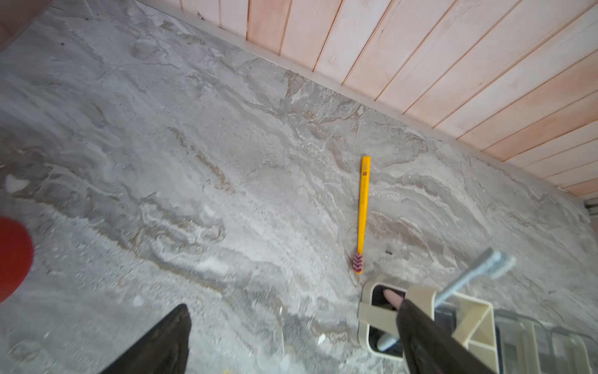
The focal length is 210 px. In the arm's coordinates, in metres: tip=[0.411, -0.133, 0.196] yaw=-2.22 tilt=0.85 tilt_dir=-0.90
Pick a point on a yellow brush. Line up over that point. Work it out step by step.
Yellow brush: at (358, 261)
Spot straight below the gripper: (253, 286)
Offset right in the picture ≈ 0.138 m
Offset up in the picture ≈ 0.028 m
Picture right, in the arm's axes = (cos(yaw), sin(yaw)) = (cos(-2.22), sin(-2.22)) = (-0.605, -0.797)
Picture up, in the arm's axes = (-sin(yaw), cos(yaw)) = (0.797, -0.605)
Move = offset right * picture right + offset up * picture up = 0.138 * (-0.605, -0.797) + 0.028 * (0.797, -0.605) = (-0.061, -0.127) m
New position = tip + move = (0.411, -0.133) + (-0.061, -0.127) = (0.350, -0.260) m
Length of the move = sqrt((-0.061)^2 + (-0.127)^2) = 0.141 m
Lined up before the move (within 0.02 m)? 0.141 >= 0.02, so no
